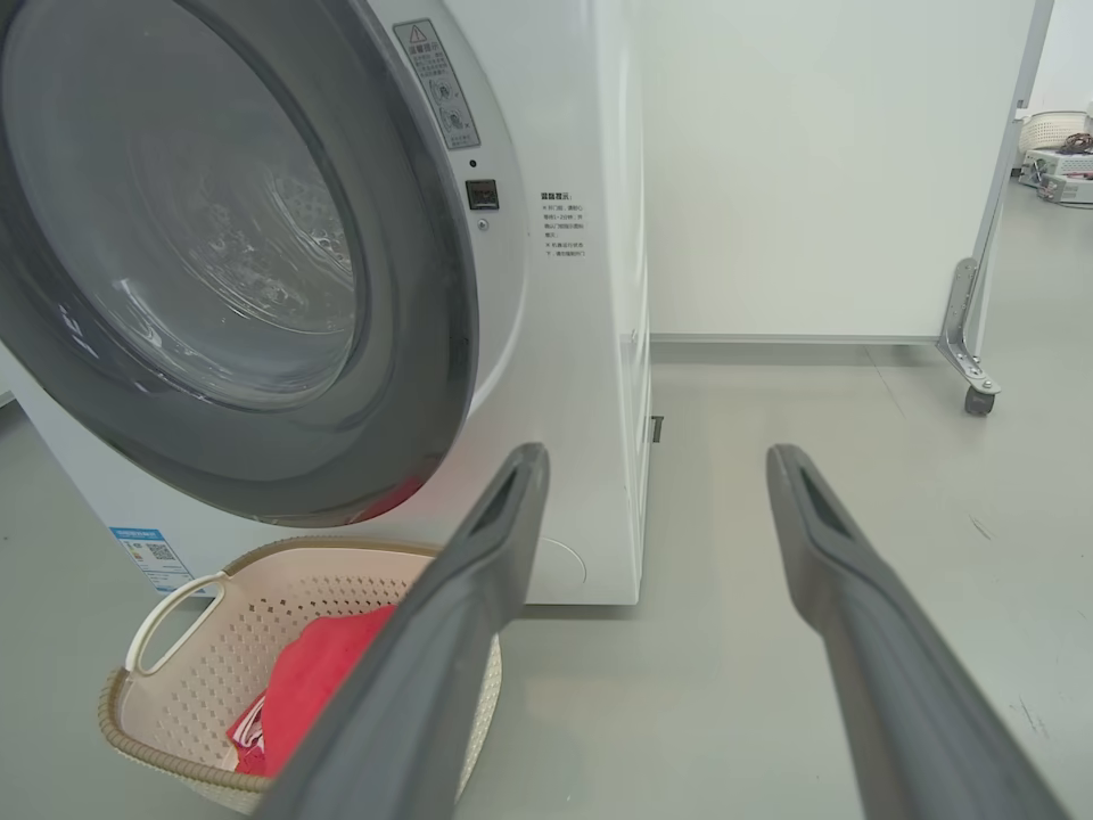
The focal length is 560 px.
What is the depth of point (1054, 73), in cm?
235.5
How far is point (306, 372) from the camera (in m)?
0.46
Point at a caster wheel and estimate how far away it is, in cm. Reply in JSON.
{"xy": [977, 400], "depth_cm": 92.9}
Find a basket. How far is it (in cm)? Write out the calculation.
Location: (172, 704)
Opposite edges: (159, 770), (325, 538)
Span in the image = √((325 - 159)² + (770 - 538)²) = 285 px
Physical span ≈ 22.0 cm
Distance from the camera = focal length · physical span / span in the image = 560 · 22.0 / 285 = 43.2 cm
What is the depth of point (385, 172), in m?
0.29
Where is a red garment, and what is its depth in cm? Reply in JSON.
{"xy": [319, 658], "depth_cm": 47.3}
